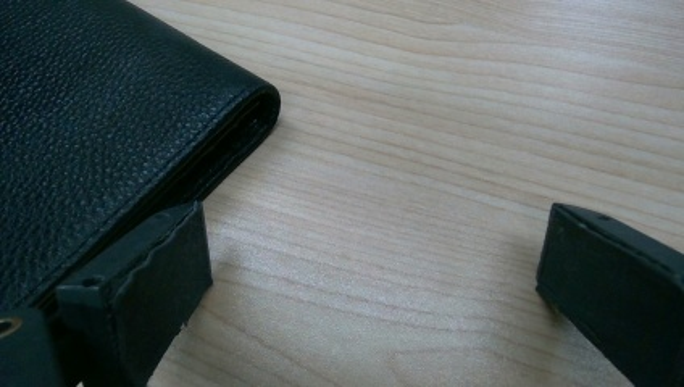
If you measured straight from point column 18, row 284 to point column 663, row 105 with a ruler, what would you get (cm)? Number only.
19.7

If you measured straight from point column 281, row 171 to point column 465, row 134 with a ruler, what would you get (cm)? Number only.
6.2

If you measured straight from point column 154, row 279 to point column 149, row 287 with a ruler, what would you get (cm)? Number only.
0.2

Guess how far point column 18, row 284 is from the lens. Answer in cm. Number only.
7.8

